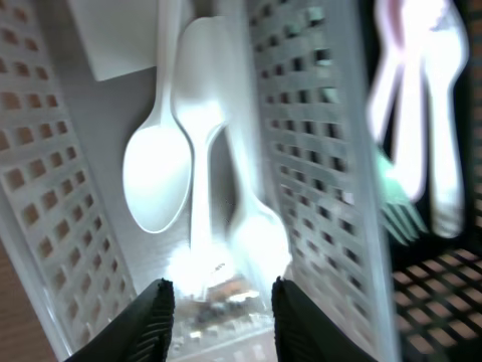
How far do you reckon the handle at column 448, row 192 is from the white spoon at column 198, row 105?
[A] 11.9 cm [B] 17.4 cm
Answer: B
Need the handle at column 448, row 192's length.
[A] 10.0 cm [B] 5.6 cm
Answer: A
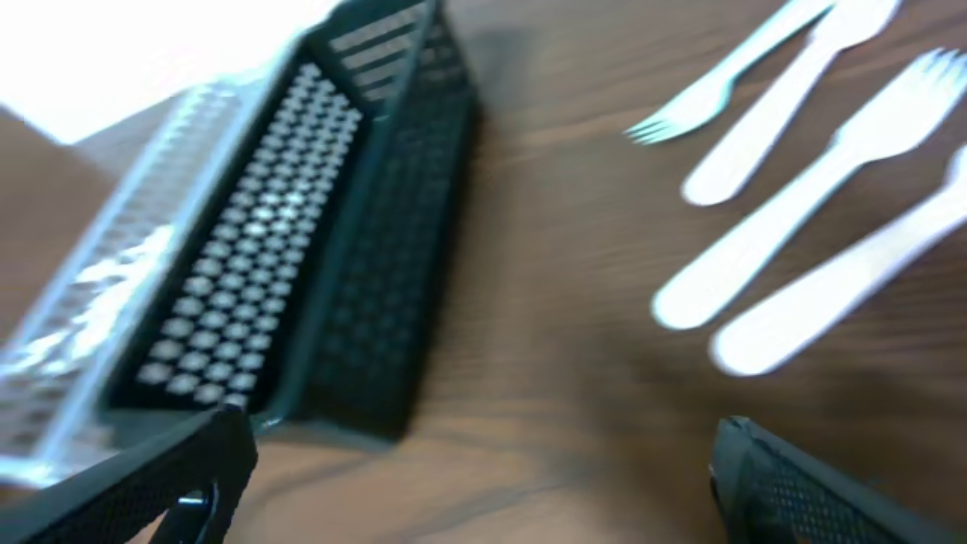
How far do you reckon the black basket at column 283, row 330 is from the handle at column 697, row 293?
[A] 23.8 cm [B] 36.6 cm
Answer: A
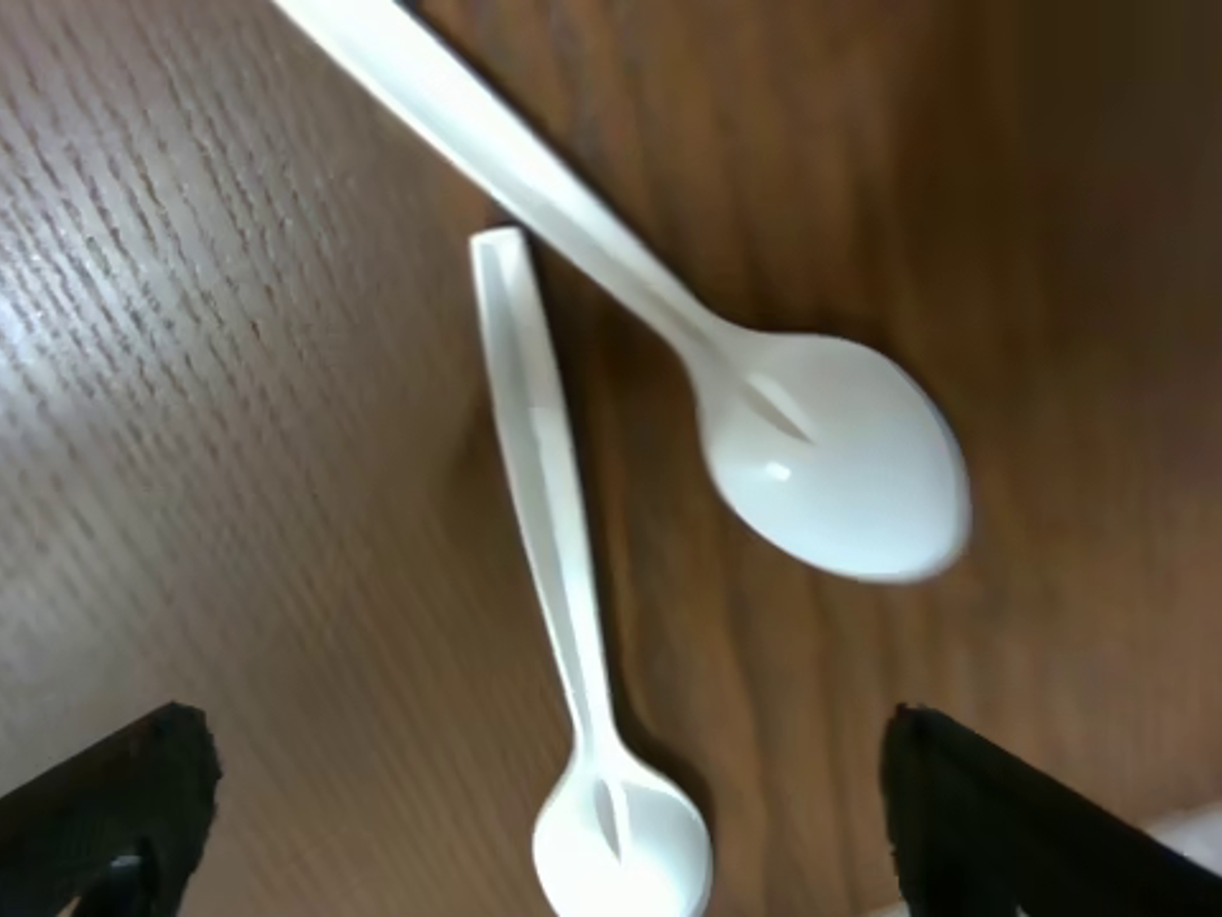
How far do you reckon the white spoon at column 619, row 836 is from the handle at column 528, row 406?
[A] 17.3 cm [B] 9.9 cm
Answer: B
